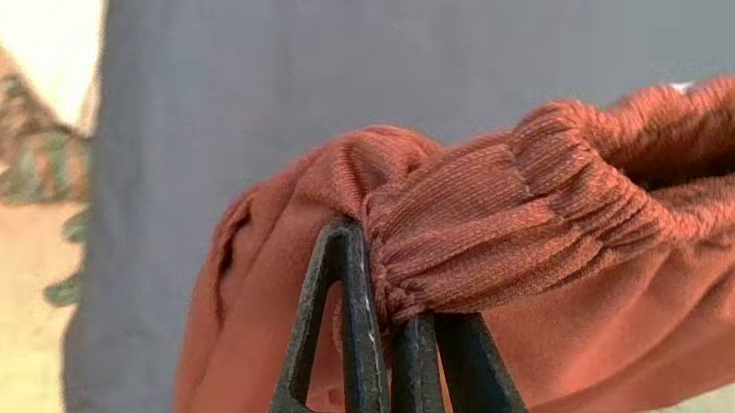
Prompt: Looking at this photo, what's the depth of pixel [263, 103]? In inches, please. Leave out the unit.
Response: 26.0

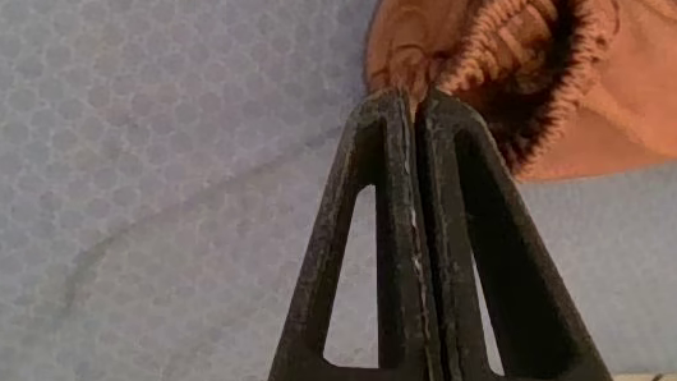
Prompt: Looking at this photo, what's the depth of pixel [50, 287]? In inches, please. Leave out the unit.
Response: 11.0

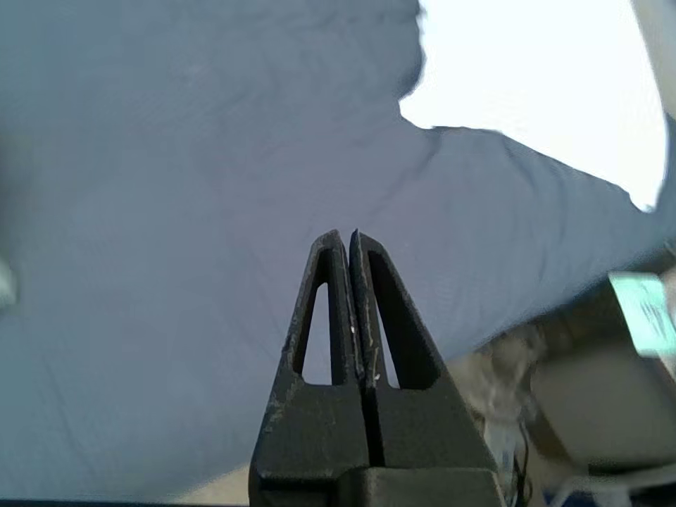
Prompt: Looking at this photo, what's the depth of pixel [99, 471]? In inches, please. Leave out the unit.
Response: 13.3

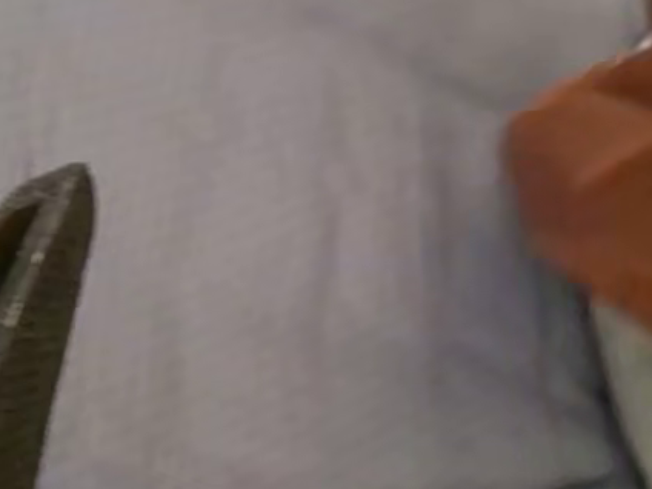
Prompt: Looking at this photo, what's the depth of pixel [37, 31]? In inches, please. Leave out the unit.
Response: 16.2

